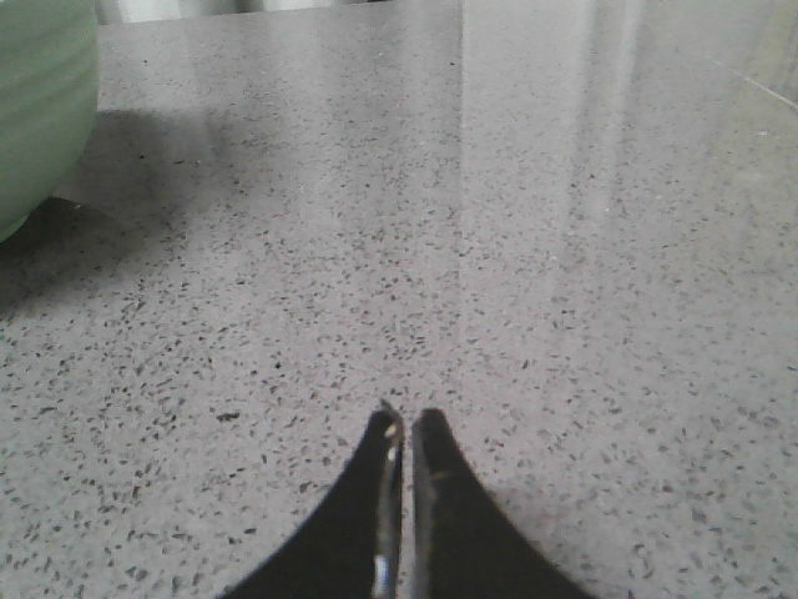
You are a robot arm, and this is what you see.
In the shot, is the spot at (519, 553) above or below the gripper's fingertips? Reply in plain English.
In the shot, the spot at (519, 553) is below the gripper's fingertips.
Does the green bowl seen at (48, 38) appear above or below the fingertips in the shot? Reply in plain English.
The green bowl seen at (48, 38) appears above the fingertips in the shot.
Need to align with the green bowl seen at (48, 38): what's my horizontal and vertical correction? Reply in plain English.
Move the gripper 0.117 metres left and 0.076 metres up.
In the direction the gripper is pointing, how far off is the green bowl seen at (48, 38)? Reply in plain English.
0.124 metres more.
